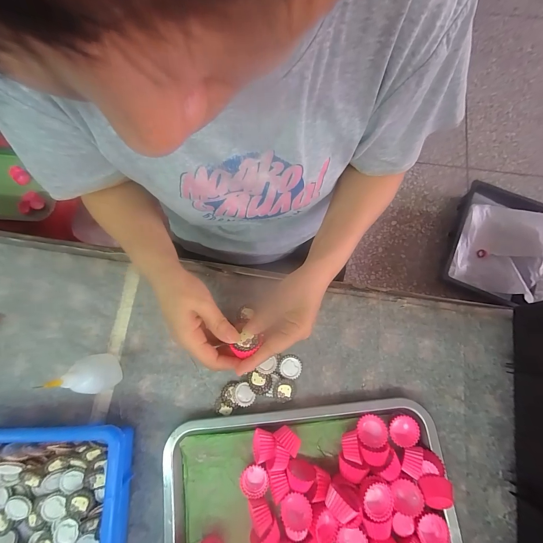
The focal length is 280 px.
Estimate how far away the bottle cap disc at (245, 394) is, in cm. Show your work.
Endpoints: (245, 382), (245, 407)
True span ≈ 3.1 cm
Span in the image = 407 - 382 = 25 px
Depth = focal length × true span / span in the image = 280 × 3.1 / 25 = 34.7 cm
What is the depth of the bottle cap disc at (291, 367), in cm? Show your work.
Endpoints: (290, 355), (290, 379)
True span ≈ 3.1 cm
Span in the image = 379 - 355 = 24 px
Depth = focal length × true span / span in the image = 280 × 3.1 / 24 = 36.2 cm
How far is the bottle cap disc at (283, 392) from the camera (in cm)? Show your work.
Endpoints: (283, 379), (283, 402)
True span ≈ 2.9 cm
Span in the image = 402 - 379 = 23 px
Depth = focal length × true span / span in the image = 280 × 2.9 / 23 = 35.3 cm
